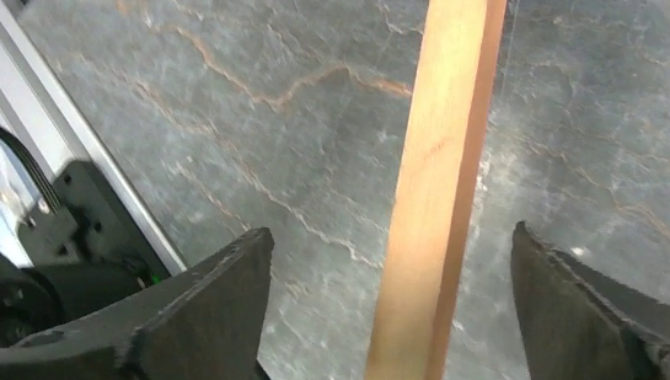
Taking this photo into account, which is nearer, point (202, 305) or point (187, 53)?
point (202, 305)

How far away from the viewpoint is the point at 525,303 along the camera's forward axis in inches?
5.01

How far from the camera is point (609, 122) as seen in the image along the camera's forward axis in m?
0.22

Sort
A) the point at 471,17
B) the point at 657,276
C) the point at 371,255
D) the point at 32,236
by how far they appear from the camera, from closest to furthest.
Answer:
the point at 471,17
the point at 657,276
the point at 371,255
the point at 32,236

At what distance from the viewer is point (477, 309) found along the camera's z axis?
0.24m

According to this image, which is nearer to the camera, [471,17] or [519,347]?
[471,17]

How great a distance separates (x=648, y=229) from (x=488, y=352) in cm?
8.9

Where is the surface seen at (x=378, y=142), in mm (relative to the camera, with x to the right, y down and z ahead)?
(23, -24, 270)

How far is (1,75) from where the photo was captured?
1.310 ft

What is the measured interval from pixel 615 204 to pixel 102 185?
0.951 feet

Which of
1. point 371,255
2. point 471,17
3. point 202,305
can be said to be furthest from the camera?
point 371,255

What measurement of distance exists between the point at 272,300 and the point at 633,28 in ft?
0.73

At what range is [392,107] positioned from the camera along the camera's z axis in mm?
268

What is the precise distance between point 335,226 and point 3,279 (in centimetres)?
14.0

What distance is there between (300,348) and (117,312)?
0.652 feet

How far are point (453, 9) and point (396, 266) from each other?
66 mm

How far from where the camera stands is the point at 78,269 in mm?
285

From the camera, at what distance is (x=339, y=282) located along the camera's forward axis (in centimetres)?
27.3

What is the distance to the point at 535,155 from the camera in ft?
0.77

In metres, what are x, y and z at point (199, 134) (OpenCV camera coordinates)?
(-0.077, -0.032, 0.320)

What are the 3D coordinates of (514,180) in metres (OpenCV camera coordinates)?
(0.083, -0.004, 0.239)

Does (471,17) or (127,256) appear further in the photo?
(127,256)

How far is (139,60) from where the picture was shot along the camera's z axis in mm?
345
